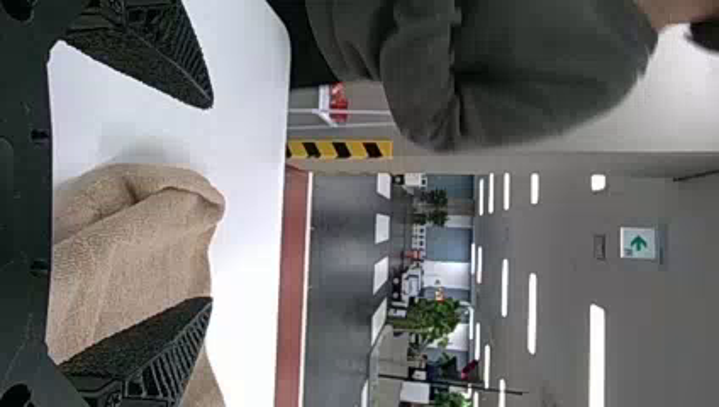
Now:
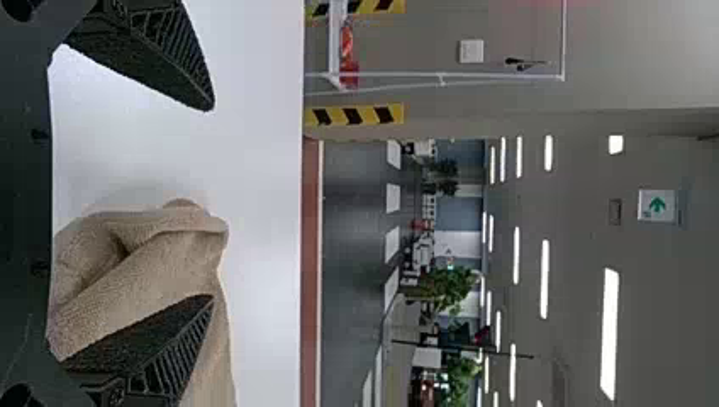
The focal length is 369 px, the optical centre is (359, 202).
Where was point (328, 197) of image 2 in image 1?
[316, 227]
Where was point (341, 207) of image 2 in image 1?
[329, 237]
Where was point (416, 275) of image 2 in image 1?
[404, 306]
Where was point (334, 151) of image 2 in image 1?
[324, 183]
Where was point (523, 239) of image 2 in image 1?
[511, 272]
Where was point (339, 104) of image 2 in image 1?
[329, 138]
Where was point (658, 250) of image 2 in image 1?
[642, 287]
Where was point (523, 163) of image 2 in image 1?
[510, 196]
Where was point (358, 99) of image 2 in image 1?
[347, 134]
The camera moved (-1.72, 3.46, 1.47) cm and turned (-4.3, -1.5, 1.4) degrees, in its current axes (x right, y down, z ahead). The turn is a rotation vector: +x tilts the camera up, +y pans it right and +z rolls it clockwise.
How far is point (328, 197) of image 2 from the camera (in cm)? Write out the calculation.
Same point in image 1: (316, 227)
Lens distortion: small
Without the rotation = (316, 227) rotated by (4.3, 1.5, -1.4) degrees = (326, 200)
Disparity in y = 200 - 197 = 3 px, too small to triangulate
Estimated depth ≈ 343.3 cm
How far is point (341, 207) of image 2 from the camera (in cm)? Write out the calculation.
Same point in image 1: (329, 237)
Lens distortion: small
Without the rotation = (329, 237) rotated by (4.3, 1.5, -1.4) degrees = (339, 210)
Disparity in y = 210 - 207 = 3 px, too small to triangulate
Estimated depth ≈ 392.0 cm
